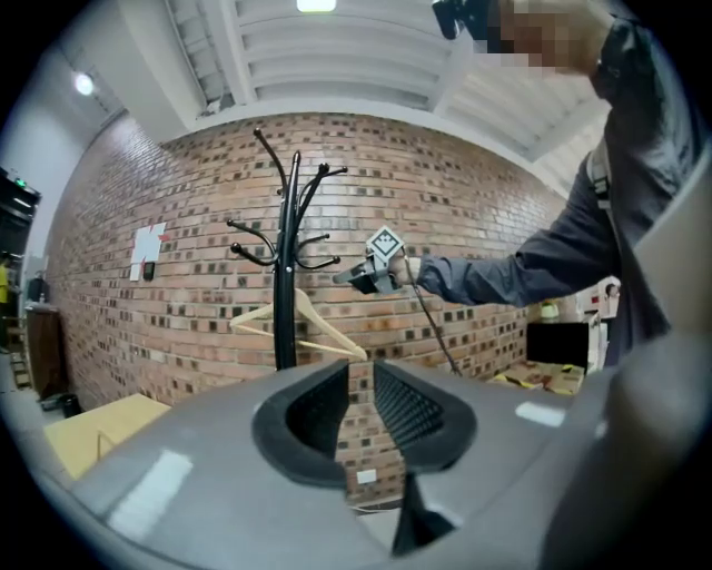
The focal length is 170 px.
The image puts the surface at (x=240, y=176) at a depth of 66.6 cm.
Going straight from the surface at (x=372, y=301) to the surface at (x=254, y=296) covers 47.2 cm.
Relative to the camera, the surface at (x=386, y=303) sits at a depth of 64.6 cm.
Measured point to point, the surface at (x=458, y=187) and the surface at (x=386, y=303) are 80.1 cm apart.
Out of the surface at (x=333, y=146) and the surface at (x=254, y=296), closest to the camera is the surface at (x=254, y=296).
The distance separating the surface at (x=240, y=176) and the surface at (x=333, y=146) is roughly 50.0 cm.
